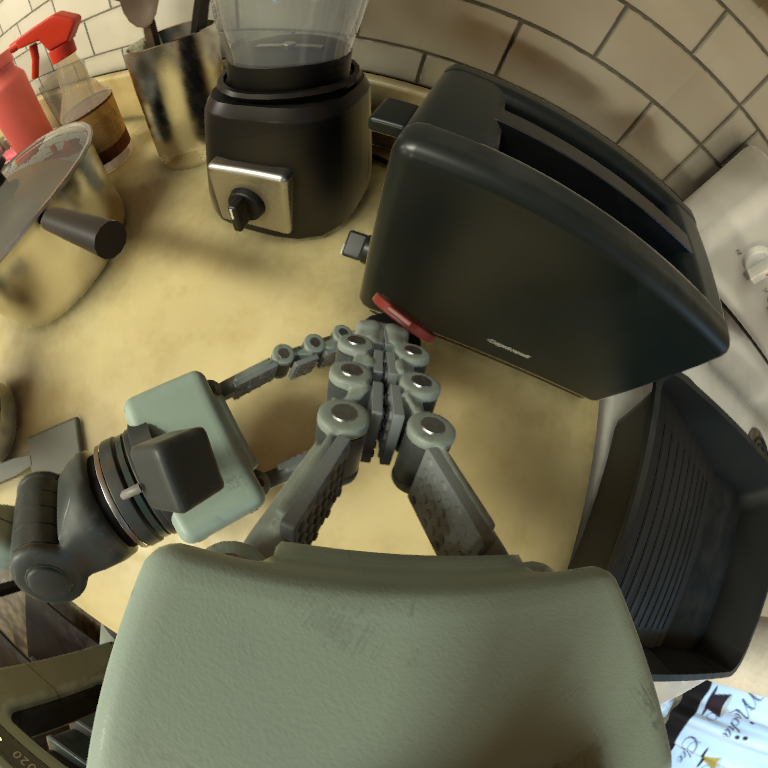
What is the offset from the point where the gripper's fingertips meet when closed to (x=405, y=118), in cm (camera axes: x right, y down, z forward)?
(1.5, -15.2, 0.8)

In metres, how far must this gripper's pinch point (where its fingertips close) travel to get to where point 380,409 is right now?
0.05

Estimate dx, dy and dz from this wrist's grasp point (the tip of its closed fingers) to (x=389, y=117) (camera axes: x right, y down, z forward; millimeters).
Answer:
(6, -150, 6)

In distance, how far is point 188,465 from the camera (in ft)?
0.29

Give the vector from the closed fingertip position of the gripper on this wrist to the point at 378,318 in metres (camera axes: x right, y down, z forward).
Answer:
(-0.001, -0.027, 0.042)

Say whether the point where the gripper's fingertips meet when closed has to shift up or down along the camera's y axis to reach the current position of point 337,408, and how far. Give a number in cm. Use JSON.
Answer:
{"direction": "down", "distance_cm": 1.8}

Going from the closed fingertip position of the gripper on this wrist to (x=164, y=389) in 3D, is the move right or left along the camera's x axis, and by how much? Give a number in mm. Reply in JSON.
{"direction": "left", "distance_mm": 114}

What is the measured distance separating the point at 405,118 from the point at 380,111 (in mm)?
16

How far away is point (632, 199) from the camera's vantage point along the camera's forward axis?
0.477ft

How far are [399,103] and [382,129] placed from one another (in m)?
0.03

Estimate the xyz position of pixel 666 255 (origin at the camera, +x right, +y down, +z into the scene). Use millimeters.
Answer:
(207, -94, 166)

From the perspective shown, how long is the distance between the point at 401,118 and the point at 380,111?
0.56 inches

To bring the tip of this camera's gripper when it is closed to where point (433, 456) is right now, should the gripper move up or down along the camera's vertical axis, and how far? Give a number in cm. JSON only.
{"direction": "down", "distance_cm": 3.1}

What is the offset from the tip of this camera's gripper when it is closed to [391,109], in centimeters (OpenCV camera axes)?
(0.7, -16.2, 0.9)

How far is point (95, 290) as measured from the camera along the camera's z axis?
0.801 feet

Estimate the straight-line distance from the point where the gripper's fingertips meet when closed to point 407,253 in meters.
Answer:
0.08

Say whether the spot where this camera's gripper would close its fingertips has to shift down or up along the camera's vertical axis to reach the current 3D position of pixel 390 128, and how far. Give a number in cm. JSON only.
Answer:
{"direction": "up", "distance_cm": 14.3}

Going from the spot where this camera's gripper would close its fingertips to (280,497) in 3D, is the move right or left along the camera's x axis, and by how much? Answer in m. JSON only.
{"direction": "left", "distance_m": 0.022}

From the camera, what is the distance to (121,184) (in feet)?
0.92

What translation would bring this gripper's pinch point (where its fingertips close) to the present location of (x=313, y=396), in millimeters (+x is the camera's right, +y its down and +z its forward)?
(-54, 21, 110)
